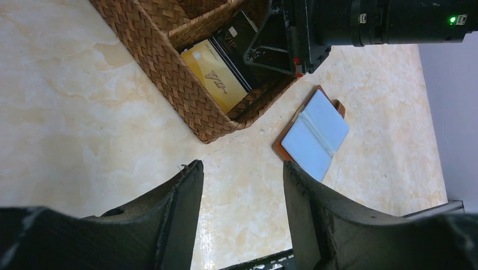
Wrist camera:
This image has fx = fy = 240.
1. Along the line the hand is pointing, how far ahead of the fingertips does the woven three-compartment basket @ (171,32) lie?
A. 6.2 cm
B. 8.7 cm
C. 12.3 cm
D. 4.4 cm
C. 12.3 cm
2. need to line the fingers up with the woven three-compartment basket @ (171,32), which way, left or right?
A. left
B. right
A. left
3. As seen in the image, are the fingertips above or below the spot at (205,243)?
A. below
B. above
B. above
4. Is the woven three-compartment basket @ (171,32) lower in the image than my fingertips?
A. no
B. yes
A. no
